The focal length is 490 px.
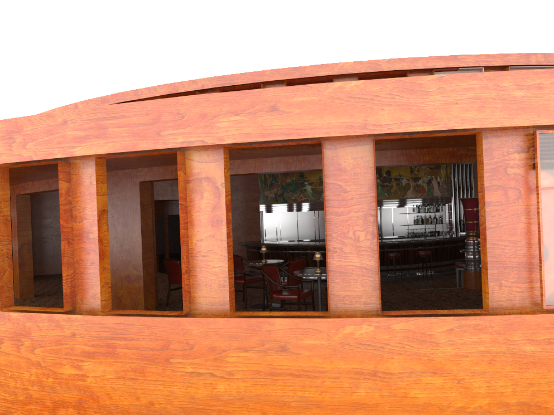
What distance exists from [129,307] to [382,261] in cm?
749

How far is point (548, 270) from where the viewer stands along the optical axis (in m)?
3.92

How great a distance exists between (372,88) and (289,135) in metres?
0.76

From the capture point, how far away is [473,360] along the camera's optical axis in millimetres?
3831

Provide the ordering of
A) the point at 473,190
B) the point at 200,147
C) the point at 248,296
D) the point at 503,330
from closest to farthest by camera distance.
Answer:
1. the point at 503,330
2. the point at 200,147
3. the point at 248,296
4. the point at 473,190

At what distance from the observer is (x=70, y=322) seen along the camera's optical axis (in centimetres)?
459

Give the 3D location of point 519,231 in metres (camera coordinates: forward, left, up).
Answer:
(4.04, -1.98, -0.20)

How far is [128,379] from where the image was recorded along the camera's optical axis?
4387mm

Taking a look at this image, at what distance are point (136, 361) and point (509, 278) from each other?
3.26 meters

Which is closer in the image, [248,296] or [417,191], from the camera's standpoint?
[248,296]

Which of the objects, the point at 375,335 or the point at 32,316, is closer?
the point at 375,335

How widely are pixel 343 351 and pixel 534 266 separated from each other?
171cm

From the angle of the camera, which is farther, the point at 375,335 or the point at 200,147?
the point at 200,147

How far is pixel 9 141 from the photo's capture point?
15.9 feet

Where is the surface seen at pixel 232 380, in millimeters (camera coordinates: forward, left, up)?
(4131, 374, -1451)

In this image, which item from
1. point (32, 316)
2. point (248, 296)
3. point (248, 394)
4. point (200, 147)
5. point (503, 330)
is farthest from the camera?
point (248, 296)

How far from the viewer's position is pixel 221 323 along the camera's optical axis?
4153 millimetres

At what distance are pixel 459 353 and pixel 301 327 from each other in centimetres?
125

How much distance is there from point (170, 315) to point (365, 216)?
197 centimetres

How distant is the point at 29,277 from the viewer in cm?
983

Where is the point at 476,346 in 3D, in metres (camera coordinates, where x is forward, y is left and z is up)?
(3.83, -1.55, -1.09)

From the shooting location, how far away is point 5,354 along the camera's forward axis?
4.88m

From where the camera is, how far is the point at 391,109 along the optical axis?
12.9 ft
